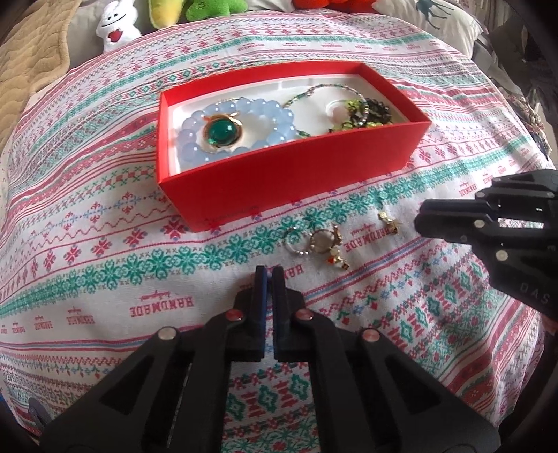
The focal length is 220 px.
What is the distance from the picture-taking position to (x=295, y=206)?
14.5 centimetres

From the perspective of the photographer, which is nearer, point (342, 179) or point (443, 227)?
point (443, 227)

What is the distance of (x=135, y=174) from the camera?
0.145 meters

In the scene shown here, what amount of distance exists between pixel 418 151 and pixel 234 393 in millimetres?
246

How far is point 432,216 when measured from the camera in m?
0.107

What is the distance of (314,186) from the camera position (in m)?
0.139

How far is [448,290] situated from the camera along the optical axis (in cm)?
11.0

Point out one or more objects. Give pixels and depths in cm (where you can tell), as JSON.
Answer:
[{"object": "blue bead bracelet", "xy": [240, 129]}, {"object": "patterned bedspread", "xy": [104, 223], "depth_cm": 12.4}, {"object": "red box", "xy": [289, 189], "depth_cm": 13.1}, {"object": "green-stone ring", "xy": [221, 135]}, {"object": "small gold earring", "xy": [389, 221], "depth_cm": 13.9}]

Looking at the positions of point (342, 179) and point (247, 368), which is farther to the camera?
point (342, 179)

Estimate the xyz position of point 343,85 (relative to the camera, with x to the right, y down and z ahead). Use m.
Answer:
(0.063, -0.116, 0.151)

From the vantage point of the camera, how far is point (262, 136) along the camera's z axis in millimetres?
124

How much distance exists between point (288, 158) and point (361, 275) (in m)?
0.084

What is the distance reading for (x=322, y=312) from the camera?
115mm

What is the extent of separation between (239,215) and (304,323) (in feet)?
0.278

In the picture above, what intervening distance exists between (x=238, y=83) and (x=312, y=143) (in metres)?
0.094

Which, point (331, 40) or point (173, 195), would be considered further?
point (331, 40)

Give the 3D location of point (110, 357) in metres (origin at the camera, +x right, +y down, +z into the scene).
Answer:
(-0.105, 0.090, 0.088)

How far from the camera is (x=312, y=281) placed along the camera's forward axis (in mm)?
124
